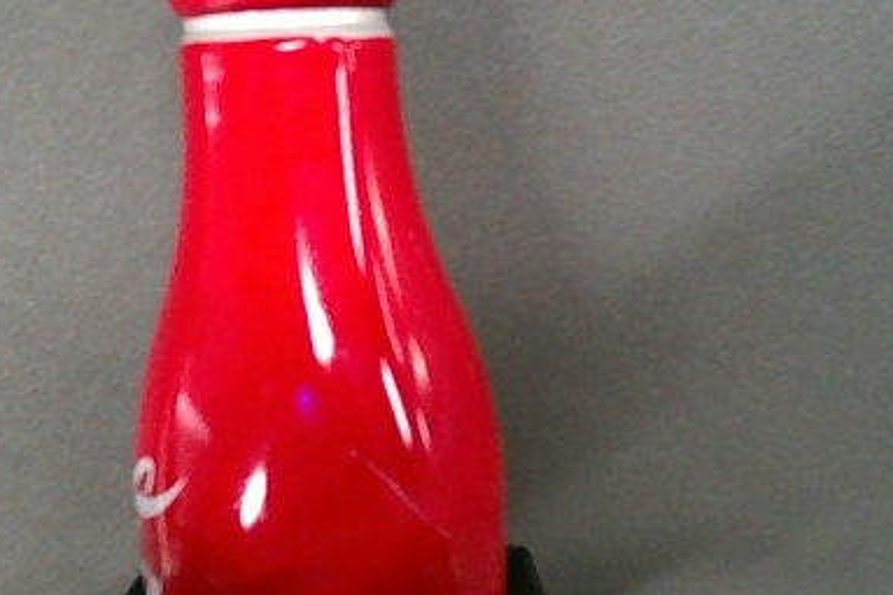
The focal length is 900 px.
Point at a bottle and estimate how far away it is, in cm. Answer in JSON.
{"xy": [308, 353], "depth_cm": 10.2}
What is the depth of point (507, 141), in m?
0.134
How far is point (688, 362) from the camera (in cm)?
14.2
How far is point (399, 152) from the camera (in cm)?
10.8
